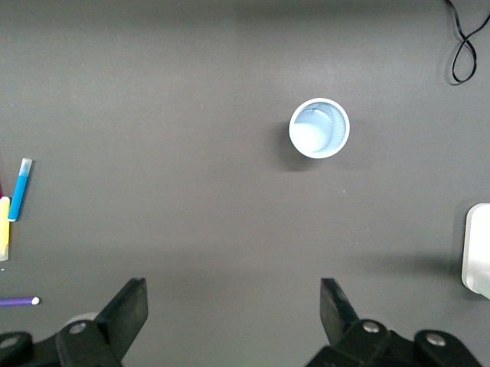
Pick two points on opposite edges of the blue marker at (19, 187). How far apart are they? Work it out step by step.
Actual size ≈ 13.0 cm
Endpoints: (11, 221), (27, 159)
Size in the image = sqrt((27 - 11)^2 + (221 - 159)^2) = 64 px
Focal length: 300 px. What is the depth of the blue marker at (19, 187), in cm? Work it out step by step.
Depth = focal length * actual size / size in the image = 300 * 13.0 / 64 = 60.9 cm
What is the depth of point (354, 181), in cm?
54.9
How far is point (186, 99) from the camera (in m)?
0.552
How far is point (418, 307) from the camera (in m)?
0.570
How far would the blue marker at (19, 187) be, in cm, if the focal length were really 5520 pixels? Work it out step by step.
Depth = focal length * actual size / size in the image = 5520 * 13.0 / 64 = 1121.2 cm
